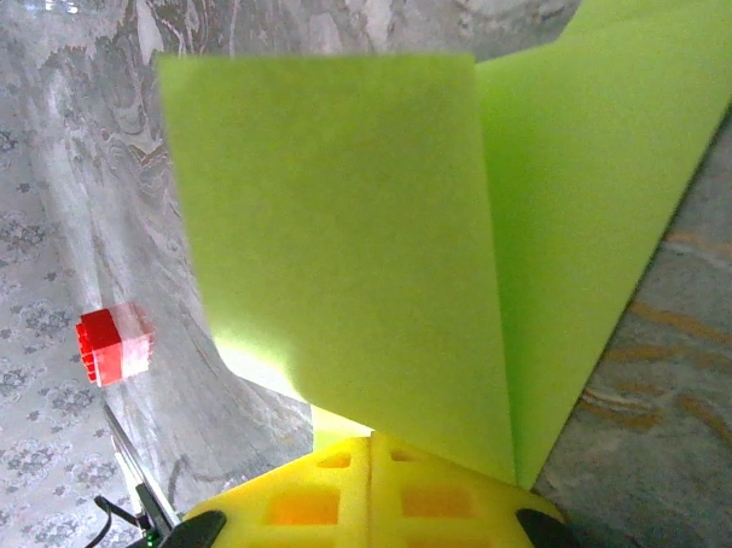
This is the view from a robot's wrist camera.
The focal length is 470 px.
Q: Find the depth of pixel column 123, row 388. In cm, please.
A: Pixel column 123, row 388 appears at a camera distance of 41.1 cm.
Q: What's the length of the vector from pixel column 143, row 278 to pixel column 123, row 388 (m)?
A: Pixel column 143, row 278 and pixel column 123, row 388 sit about 0.228 m from each other.
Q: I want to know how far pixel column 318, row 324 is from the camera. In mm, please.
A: The estimated depth of pixel column 318, row 324 from the camera is 87 mm.
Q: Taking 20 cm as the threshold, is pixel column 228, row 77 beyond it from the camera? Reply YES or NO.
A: NO
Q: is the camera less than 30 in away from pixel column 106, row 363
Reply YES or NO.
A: YES
